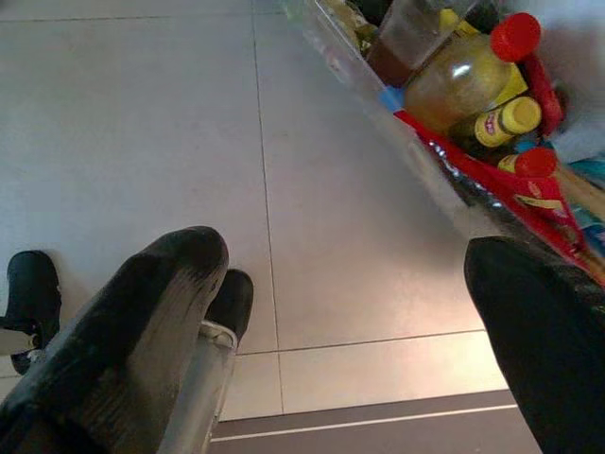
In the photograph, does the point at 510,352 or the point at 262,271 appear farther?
the point at 262,271

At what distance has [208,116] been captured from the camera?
654mm

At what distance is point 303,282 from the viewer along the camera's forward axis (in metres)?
0.648

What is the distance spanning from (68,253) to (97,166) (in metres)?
0.151

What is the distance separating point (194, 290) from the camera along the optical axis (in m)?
0.082

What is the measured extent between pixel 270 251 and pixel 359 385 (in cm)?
27.8

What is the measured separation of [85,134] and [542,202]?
2.168 ft

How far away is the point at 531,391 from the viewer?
0.246 feet

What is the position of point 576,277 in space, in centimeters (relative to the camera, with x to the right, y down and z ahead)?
(5.0, 1.0, 7.0)

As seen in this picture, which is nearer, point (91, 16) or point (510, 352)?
point (510, 352)

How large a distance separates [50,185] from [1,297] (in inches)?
7.55

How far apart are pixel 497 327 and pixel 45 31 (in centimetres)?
79.8

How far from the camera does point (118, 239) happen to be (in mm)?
629

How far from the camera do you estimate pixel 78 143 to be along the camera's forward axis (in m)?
0.636

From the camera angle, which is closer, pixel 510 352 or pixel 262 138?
pixel 510 352

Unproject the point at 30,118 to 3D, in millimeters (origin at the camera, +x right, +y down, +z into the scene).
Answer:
(-450, -174, 631)

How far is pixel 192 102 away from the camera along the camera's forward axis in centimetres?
65.1

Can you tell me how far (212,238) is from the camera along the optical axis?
97mm

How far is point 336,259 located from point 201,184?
259mm

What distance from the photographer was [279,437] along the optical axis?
2.125 feet

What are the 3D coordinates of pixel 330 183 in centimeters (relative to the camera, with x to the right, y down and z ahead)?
(4.7, -6.7, 64.7)
